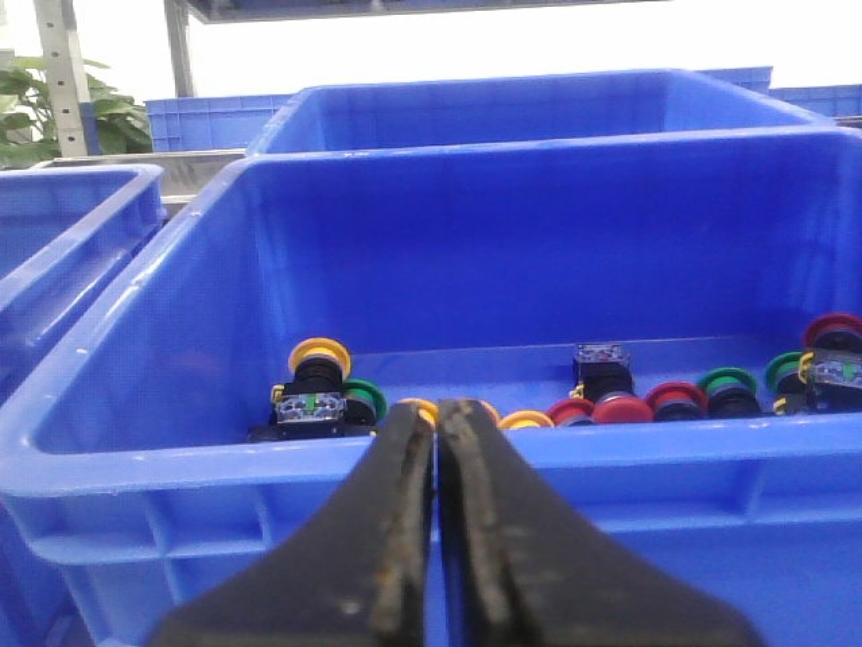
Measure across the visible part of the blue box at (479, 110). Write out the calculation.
Actual size ≈ 42.5 cm
Edges: (269, 122), (760, 96)
Size in pixels = √((760 - 269)² + (122 - 96)²) = 492 px
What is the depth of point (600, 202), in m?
0.467
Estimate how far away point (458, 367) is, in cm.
49.7
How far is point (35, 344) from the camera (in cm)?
28.3
